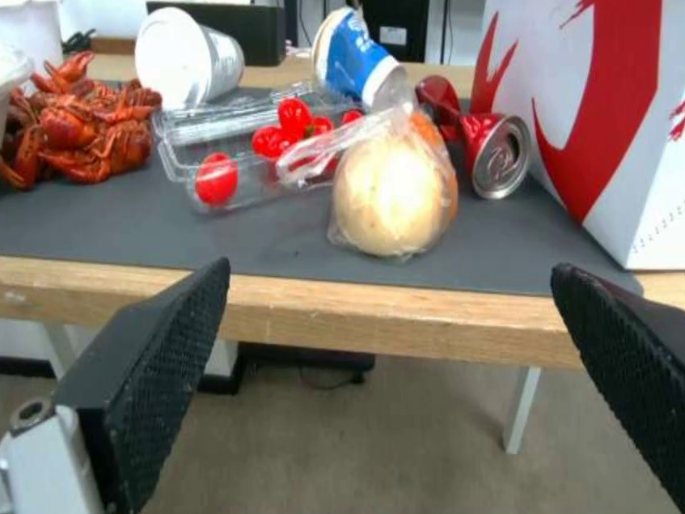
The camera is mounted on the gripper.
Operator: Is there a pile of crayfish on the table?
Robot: Yes, there is a pile of red crayfish on the left side of the table.
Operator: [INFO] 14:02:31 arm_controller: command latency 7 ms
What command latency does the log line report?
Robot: The log line reports a command latency of 7 ms.
Operator: Does the gap between the lens and the blue-and-white paper cup at x=354, y=54 exceed 20 centimeters?
Robot: yes
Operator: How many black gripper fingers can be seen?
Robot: Two gripper fingers
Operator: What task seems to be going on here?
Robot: Clearing food and rubbish off a table
